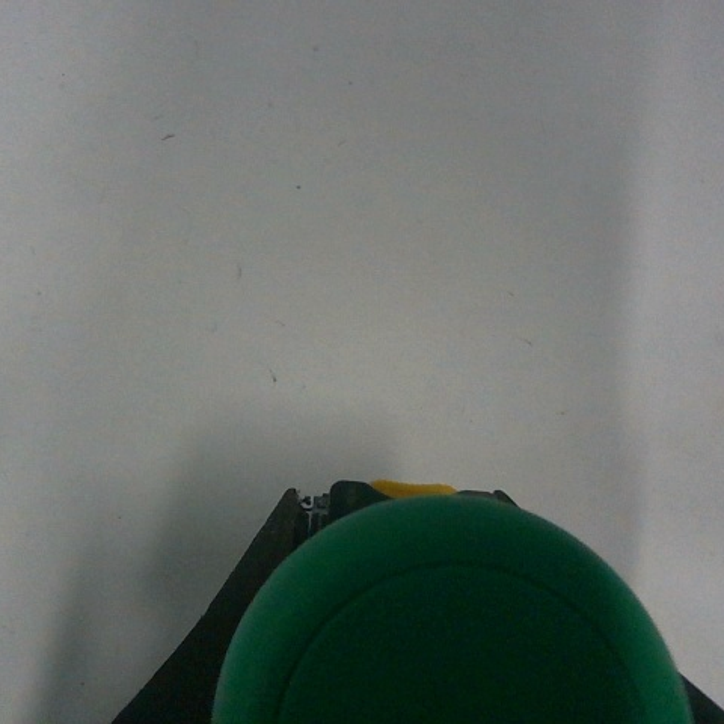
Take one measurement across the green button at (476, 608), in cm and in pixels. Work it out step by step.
Real span ≈ 4.2 cm
Endpoints: (248, 608), (644, 608)
Span in the image = 644 - 248 = 396 px
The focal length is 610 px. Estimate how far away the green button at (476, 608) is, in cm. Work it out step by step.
Distance from the camera = focal length · real span / span in the image = 610 · 4.2 / 396 = 6.5 cm
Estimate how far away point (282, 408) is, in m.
0.12
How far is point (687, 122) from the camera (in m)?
0.15
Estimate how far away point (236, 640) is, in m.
0.06
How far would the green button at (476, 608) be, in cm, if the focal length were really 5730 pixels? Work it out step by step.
Distance from the camera = focal length · real span / span in the image = 5730 · 4.2 / 396 = 60.8 cm
